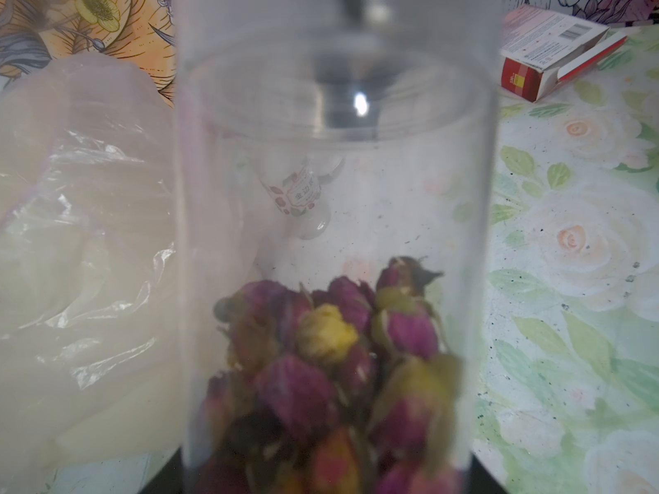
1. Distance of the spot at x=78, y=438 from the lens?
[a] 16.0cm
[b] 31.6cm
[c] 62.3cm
[a]
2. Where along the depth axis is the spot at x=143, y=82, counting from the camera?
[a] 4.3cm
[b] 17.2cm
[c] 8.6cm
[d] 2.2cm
[b]
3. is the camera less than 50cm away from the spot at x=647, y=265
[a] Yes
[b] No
[a]
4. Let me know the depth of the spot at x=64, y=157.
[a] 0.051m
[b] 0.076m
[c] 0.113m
[c]
